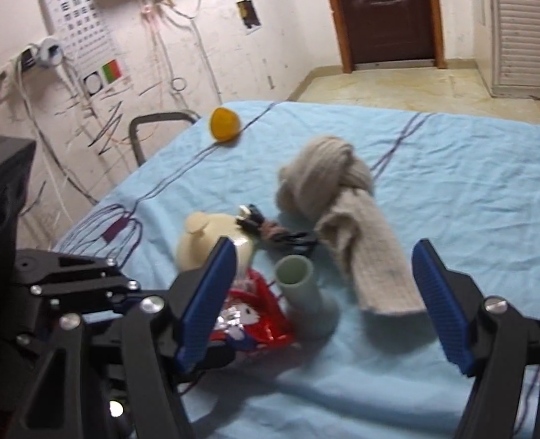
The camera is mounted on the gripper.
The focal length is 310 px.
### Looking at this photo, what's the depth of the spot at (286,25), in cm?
205.8

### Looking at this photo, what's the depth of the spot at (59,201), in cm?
83.6

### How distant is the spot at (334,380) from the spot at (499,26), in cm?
204.7

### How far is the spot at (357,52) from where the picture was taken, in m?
2.313

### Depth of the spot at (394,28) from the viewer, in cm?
203.4

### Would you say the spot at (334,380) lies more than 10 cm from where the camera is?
Yes.

